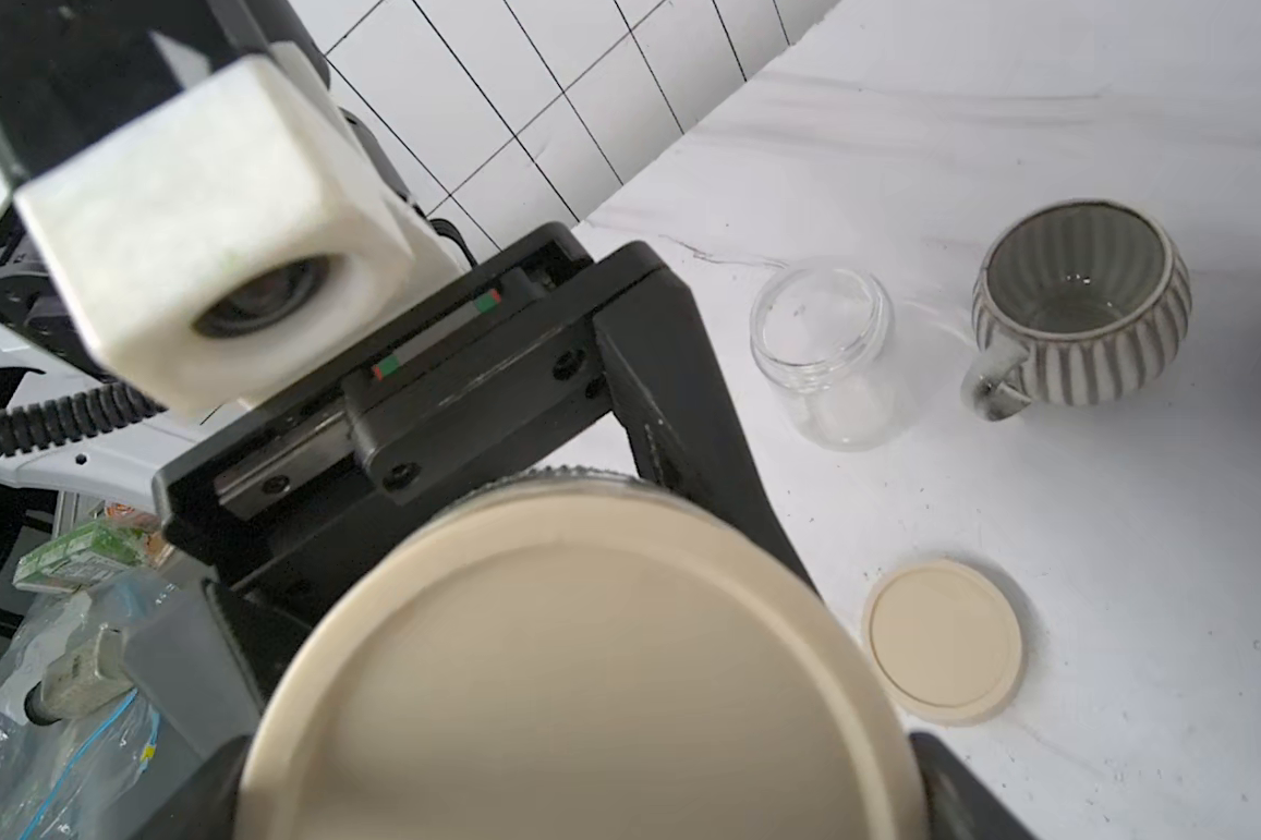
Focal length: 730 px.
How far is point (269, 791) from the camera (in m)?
0.08
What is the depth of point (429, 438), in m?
0.15
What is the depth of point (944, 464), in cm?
45.6
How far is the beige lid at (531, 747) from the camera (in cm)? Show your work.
Physical size ≈ 7.4 cm
Edge pixels: (253, 747), (908, 747)
Size in the image = 908 − 253 = 655 px
Depth = focal length × physical size ÷ size in the image = 730 × 7.4 ÷ 655 = 8.2 cm
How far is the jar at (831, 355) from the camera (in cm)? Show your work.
Physical size ≈ 7.6 cm
Edge pixels: (760, 368), (893, 345)
Size in the image = √((893 − 760)² + (368 − 345)²) = 135 px
Depth = focal length × physical size ÷ size in the image = 730 × 7.6 ÷ 135 = 41.1 cm
